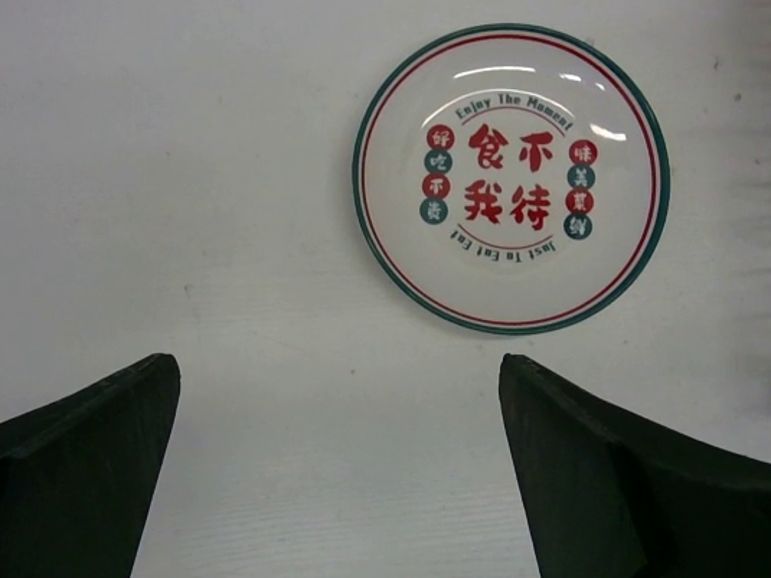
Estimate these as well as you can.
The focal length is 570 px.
The lettered plate at pixel (509, 167) — how wide is it in reality, in cm? Just the number.
Answer: 19.8
